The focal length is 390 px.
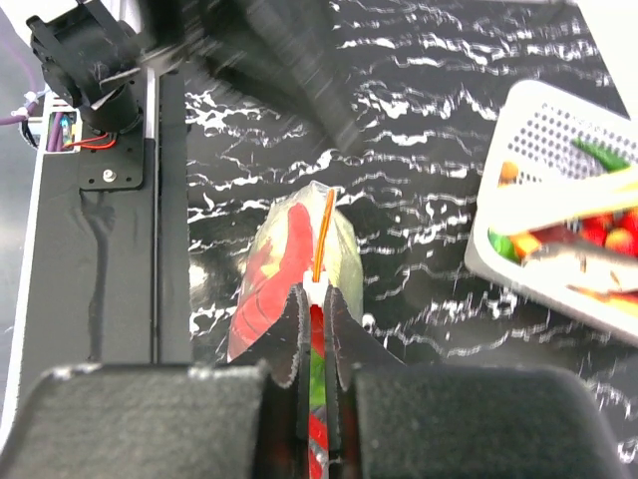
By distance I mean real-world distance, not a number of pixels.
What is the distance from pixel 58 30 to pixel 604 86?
2.566ft

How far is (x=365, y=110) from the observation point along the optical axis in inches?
21.79

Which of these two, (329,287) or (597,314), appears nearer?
(329,287)

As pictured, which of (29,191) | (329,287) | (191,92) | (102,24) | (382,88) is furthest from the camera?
(382,88)

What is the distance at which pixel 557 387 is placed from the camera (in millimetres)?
33

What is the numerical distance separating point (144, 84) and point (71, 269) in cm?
25.3

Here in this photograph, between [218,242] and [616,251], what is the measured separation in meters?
0.457

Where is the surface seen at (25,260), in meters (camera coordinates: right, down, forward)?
(-0.316, 0.018, 0.410)

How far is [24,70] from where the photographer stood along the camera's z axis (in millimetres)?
489

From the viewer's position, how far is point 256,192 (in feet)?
1.586

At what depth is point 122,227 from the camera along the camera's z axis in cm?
43.9

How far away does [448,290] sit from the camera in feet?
1.573

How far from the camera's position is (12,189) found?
0.435 m

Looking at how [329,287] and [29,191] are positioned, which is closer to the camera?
[329,287]

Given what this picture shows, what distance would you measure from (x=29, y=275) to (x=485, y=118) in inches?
24.59

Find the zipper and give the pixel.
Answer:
[326,229]

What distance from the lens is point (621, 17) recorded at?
0.651 meters

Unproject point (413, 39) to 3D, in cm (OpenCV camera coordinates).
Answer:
(14.4, -32.6, 61.8)
